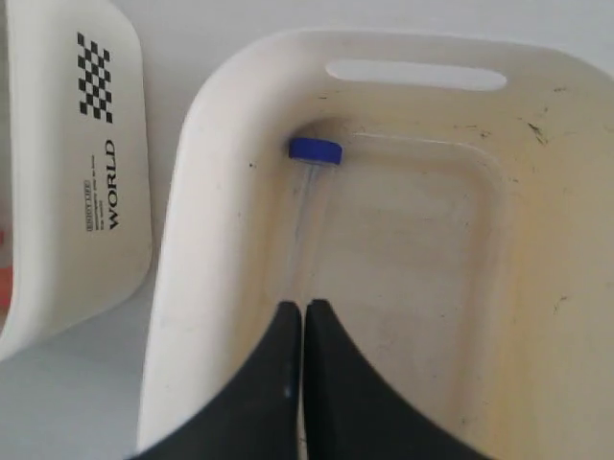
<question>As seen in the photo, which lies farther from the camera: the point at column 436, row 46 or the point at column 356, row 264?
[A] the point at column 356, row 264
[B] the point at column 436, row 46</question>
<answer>[A]</answer>
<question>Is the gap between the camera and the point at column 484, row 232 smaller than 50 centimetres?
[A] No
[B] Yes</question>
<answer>[B]</answer>
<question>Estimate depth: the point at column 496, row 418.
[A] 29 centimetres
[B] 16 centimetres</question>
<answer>[A]</answer>
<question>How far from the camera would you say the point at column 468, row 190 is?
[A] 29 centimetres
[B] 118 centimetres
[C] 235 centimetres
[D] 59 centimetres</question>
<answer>[A]</answer>
